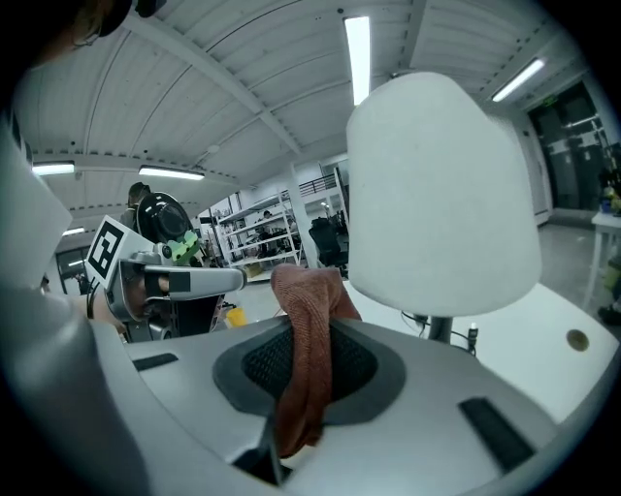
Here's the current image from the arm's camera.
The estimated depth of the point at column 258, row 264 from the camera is 362.3 cm.
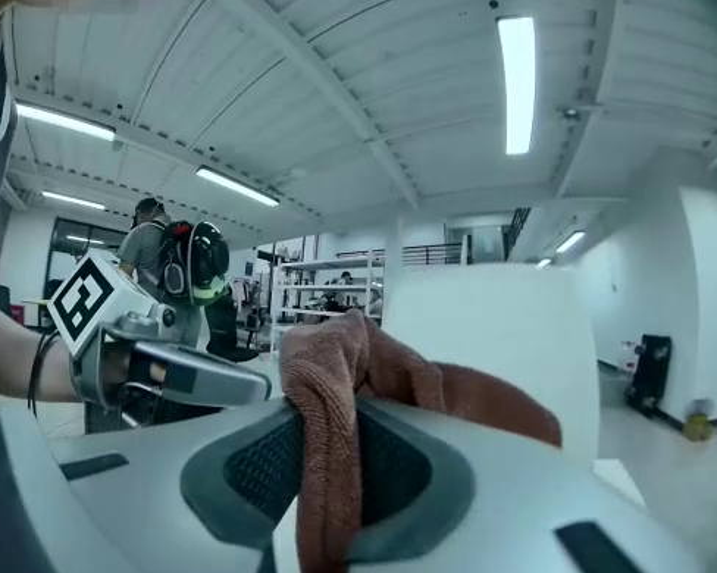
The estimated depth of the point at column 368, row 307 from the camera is 293.5 cm.
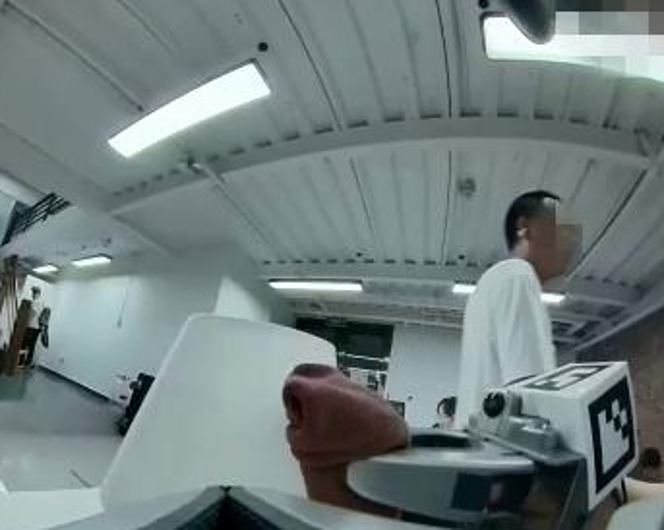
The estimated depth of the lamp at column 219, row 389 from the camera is 17.6 cm.
